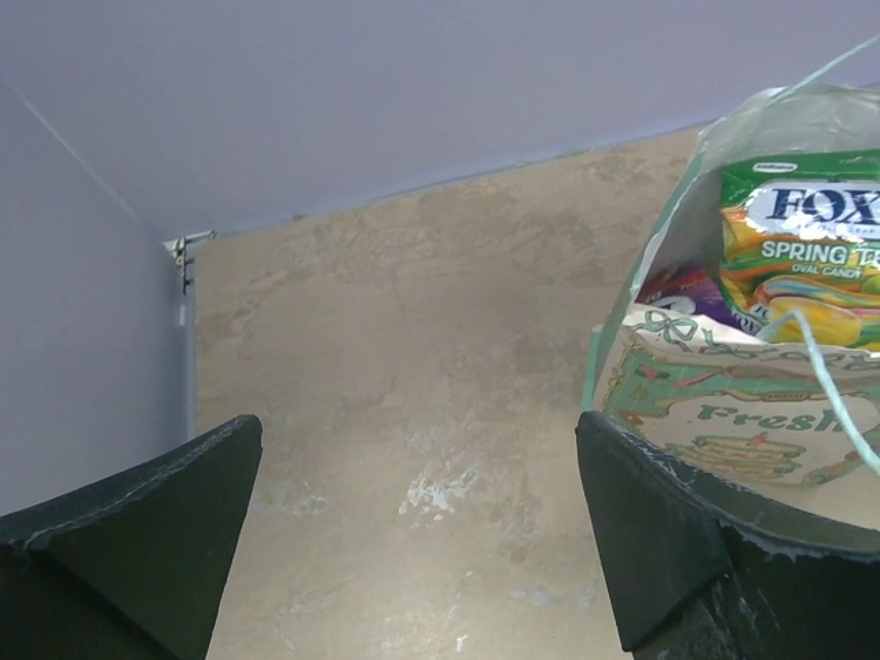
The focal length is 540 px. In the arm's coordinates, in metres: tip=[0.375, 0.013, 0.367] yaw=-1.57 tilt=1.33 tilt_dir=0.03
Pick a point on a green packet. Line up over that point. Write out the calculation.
Green packet: pixel (805, 239)
Spot straight below the gripper: (477, 556)
Offset right in the image ≈ 0.217 m
Offset up in the image ≈ 0.156 m
Image right, in the arm's axes = (cos(yaw), sin(yaw)) = (cos(-1.57), sin(-1.57)) = (0.001, -1.000)
Image up, in the arm's axes = (-sin(yaw), cos(yaw)) = (1.000, 0.001)
Move = offset right * image right + offset up * image up = 0.217 * (0.001, -1.000) + 0.156 * (1.000, 0.001) = (0.156, -0.217) m
Goal = tip + move = (0.375, 0.013) + (0.156, -0.217) = (0.531, -0.204) m
Distance to move = sqrt(0.156^2 + (-0.217)^2) = 0.267 m
Lined up already (within 0.02 m)? 0.267 >= 0.02, so no
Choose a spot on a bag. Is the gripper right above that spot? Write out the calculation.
Bag: pixel (715, 413)
Spot straight below the gripper: (477, 556)
Offset right in the image ≈ 0.155 m
Offset up in the image ≈ 0.062 m
Image right, in the arm's axes = (cos(yaw), sin(yaw)) = (cos(-1.57), sin(-1.57)) = (0.001, -1.000)
Image up, in the arm's axes = (-sin(yaw), cos(yaw)) = (1.000, 0.001)
Move = offset right * image right + offset up * image up = 0.155 * (0.001, -1.000) + 0.062 * (1.000, 0.001) = (0.062, -0.155) m
Goal = tip + move = (0.375, 0.013) + (0.062, -0.155) = (0.437, -0.142) m
Distance to move = sqrt(0.062^2 + (-0.155)^2) = 0.167 m
Lined up (within 0.02 m)? 0.167 >= 0.02, so no
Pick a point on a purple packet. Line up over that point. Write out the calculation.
Purple packet: pixel (684, 293)
Spot straight below the gripper: (477, 556)
Offset right in the image ≈ 0.162 m
Offset up in the image ≈ 0.160 m
Image right, in the arm's axes = (cos(yaw), sin(yaw)) = (cos(-1.57), sin(-1.57)) = (0.001, -1.000)
Image up, in the arm's axes = (-sin(yaw), cos(yaw)) = (1.000, 0.001)
Move = offset right * image right + offset up * image up = 0.162 * (0.001, -1.000) + 0.160 * (1.000, 0.001) = (0.160, -0.162) m
Goal = tip + move = (0.375, 0.013) + (0.160, -0.162) = (0.535, -0.149) m
Distance to move = sqrt(0.160^2 + (-0.162)^2) = 0.228 m
Lined up already (within 0.02 m)? 0.228 >= 0.02, so no
